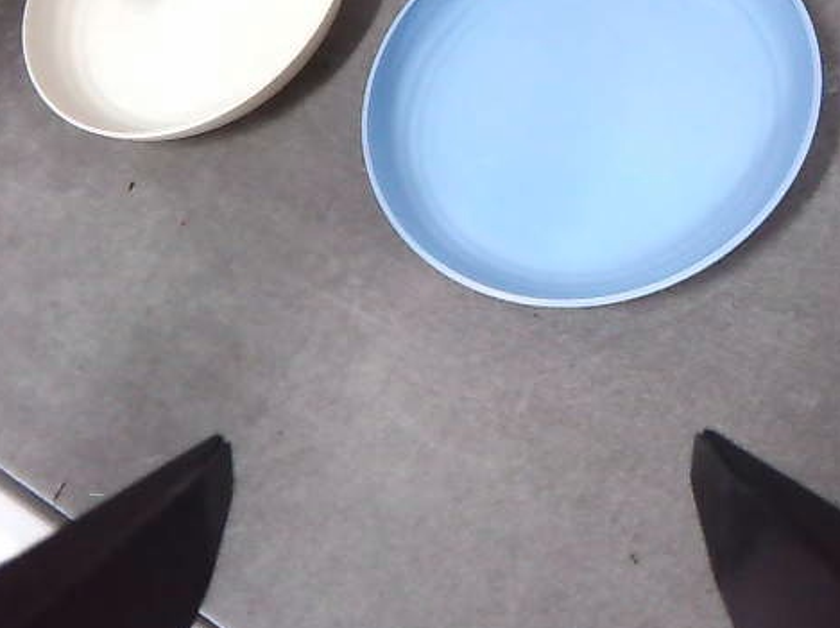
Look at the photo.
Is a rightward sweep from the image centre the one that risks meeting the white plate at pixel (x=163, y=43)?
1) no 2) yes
1)

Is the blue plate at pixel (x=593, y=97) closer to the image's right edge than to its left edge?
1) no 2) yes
2)

